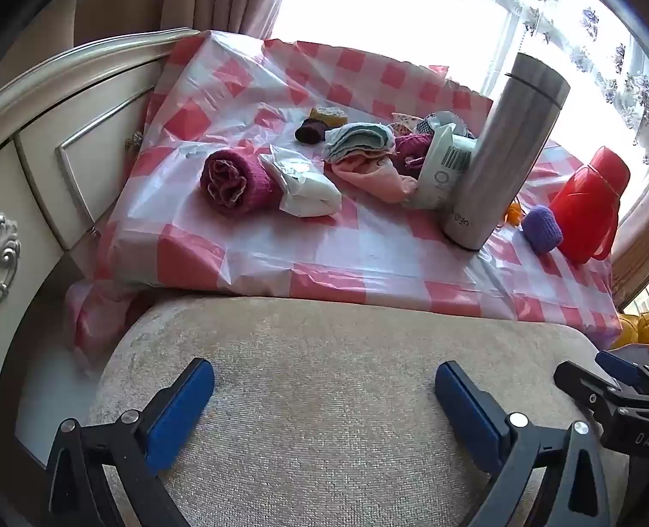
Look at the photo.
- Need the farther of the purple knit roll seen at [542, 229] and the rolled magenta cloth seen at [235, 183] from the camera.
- the purple knit roll
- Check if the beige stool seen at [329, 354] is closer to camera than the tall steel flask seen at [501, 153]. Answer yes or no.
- yes
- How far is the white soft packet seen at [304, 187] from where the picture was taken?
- 0.223 m
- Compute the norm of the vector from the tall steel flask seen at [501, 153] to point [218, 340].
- 0.264 m
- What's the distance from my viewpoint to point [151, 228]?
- 0.178 m
